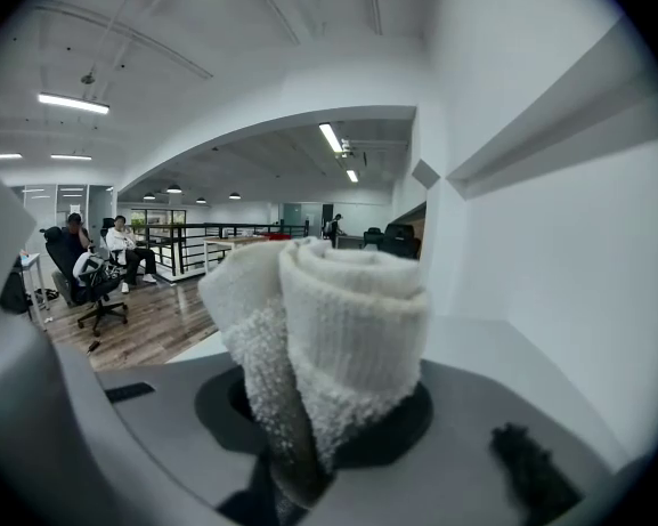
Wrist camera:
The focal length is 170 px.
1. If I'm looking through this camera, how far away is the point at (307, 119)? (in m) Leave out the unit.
1.373
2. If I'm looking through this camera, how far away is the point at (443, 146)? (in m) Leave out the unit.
0.963
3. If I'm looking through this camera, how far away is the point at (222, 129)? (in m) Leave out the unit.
1.538
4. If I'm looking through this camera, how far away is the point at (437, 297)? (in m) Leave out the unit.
1.145
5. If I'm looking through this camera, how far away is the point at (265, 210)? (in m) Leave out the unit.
4.629
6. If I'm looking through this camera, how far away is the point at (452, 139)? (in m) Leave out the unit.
0.835
